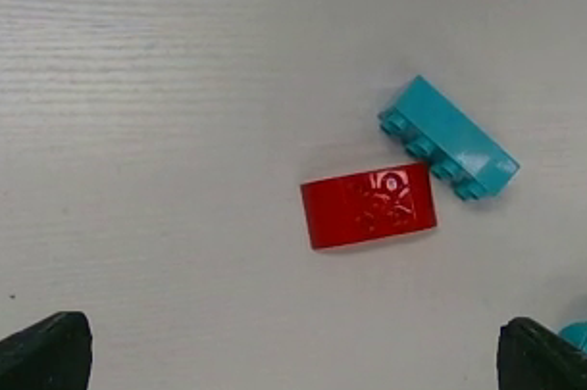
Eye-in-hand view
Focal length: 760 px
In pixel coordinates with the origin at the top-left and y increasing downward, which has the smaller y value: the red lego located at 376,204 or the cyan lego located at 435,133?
The cyan lego
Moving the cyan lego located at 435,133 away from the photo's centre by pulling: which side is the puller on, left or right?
Right
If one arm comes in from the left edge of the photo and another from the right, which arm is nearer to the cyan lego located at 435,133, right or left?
Right
